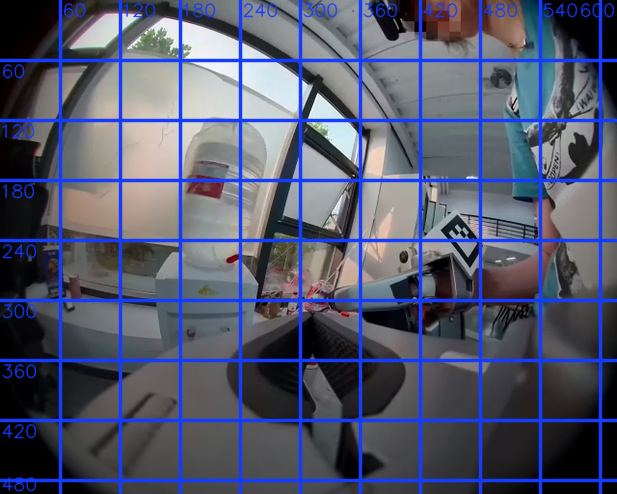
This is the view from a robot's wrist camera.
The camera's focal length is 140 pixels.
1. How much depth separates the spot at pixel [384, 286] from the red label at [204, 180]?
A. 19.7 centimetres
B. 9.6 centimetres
A
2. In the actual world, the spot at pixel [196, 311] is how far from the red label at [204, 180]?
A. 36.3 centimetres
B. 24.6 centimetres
A
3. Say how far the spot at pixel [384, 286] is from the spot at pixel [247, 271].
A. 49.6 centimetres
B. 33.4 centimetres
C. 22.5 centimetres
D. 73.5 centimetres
A
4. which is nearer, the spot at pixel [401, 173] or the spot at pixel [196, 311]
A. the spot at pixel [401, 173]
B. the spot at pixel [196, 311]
B
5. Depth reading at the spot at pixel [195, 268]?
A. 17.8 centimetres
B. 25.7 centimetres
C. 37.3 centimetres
C
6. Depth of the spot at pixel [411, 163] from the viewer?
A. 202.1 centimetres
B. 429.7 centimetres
A
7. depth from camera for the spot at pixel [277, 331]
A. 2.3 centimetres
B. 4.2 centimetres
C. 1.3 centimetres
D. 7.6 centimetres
D
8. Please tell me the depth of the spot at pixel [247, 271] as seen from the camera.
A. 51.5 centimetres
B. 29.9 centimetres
A
